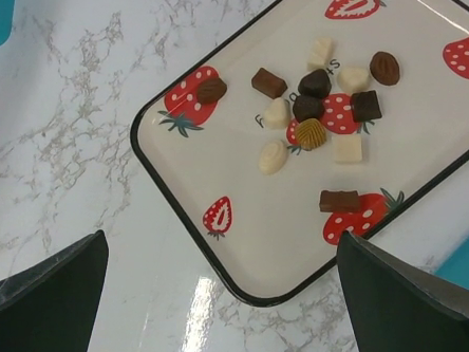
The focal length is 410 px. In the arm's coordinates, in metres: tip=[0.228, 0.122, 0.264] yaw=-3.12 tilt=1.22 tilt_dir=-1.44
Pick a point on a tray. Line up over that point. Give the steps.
Tray: at (267, 243)
Spot straight below the gripper: (299, 298)
Error right in the picture ≈ -0.027 m
Error up in the picture ≈ 0.053 m
Picture right, in the arm's axes = (cos(yaw), sin(yaw)) = (cos(-3.12), sin(-3.12)) = (-1.000, -0.022)
Picture up, in the arm's axes = (-sin(yaw), cos(yaw)) = (0.022, -1.000)
Move = error right * picture right + error up * picture up = -0.027 * (-1.000, -0.022) + 0.053 * (0.022, -1.000) = (0.028, -0.052) m
Target = tip + move = (0.228, 0.122) + (0.028, -0.052) = (0.256, 0.070) m
Distance to move = sqrt(0.028^2 + (-0.052)^2) = 0.059 m
Already lined up (within 0.02 m)? 0.059 >= 0.02, so no
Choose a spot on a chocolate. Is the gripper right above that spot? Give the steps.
Chocolate: at (273, 86)
Spot straight below the gripper: (299, 298)
Error right in the picture ≈ -0.011 m
Error up in the picture ≈ 0.216 m
Picture right, in the arm's axes = (cos(yaw), sin(yaw)) = (cos(-3.12), sin(-3.12)) = (-1.000, -0.022)
Picture up, in the arm's axes = (-sin(yaw), cos(yaw)) = (0.022, -1.000)
Move = error right * picture right + error up * picture up = -0.011 * (-1.000, -0.022) + 0.216 * (0.022, -1.000) = (0.016, -0.216) m
Target = tip + move = (0.228, 0.122) + (0.016, -0.216) = (0.244, -0.094) m
Distance to move = sqrt(0.016^2 + (-0.216)^2) = 0.217 m
Lined up (within 0.02 m)? 0.217 >= 0.02, so no
